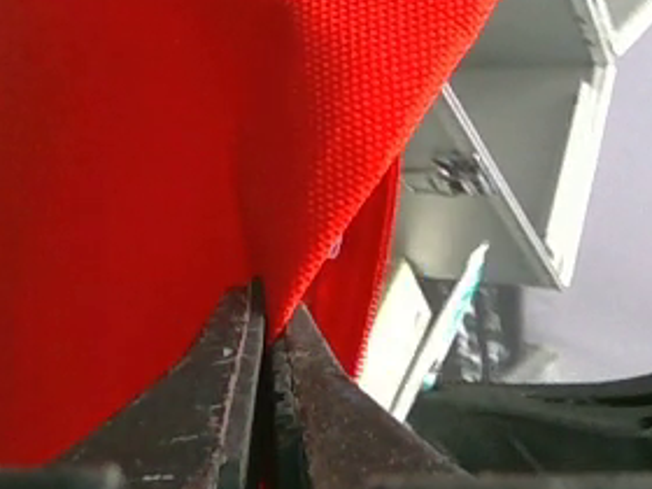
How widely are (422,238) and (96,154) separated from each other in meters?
0.354

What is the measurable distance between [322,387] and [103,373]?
7.0 centimetres

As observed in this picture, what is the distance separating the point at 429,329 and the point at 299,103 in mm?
444

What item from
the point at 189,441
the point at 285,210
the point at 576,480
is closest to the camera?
the point at 576,480

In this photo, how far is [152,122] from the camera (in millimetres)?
151

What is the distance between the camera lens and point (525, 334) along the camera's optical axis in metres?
0.818

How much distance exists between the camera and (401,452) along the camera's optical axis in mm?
84

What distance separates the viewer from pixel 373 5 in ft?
0.426

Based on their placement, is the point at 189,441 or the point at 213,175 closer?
the point at 189,441

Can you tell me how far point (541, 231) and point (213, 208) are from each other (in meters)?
0.392

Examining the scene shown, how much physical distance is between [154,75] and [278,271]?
4.4 centimetres

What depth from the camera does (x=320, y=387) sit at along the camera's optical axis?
0.101m

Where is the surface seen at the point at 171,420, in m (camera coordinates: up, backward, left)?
(-0.017, -0.091, 0.015)

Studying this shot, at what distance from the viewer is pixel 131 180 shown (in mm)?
155

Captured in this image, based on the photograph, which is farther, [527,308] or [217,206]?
[527,308]

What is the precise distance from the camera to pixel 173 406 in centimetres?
9.5

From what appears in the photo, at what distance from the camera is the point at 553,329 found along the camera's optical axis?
0.848 meters

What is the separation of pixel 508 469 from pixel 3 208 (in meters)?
0.208

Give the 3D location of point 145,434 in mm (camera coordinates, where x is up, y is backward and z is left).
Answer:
(-18, -87, 17)

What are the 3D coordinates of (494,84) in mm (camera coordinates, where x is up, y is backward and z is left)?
(102, -586, -107)

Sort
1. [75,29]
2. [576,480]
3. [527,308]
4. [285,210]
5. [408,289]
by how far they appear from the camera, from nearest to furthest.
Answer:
[576,480] < [285,210] < [75,29] < [408,289] < [527,308]

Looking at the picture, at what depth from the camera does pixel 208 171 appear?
5.73 inches
